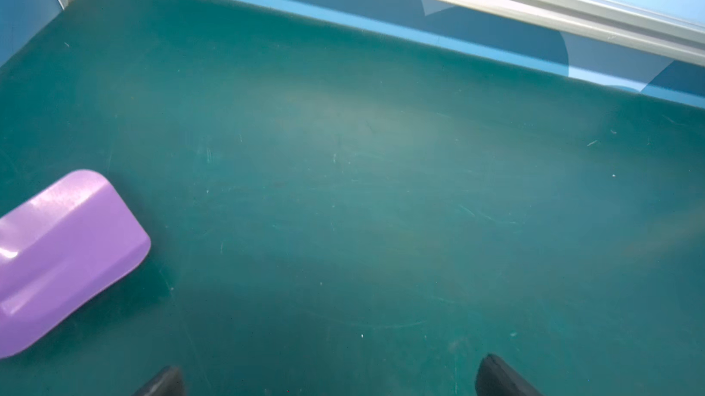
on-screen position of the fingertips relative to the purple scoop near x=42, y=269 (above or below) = below
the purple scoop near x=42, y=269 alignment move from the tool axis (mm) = left: 136; up: 1
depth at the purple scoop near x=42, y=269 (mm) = 142
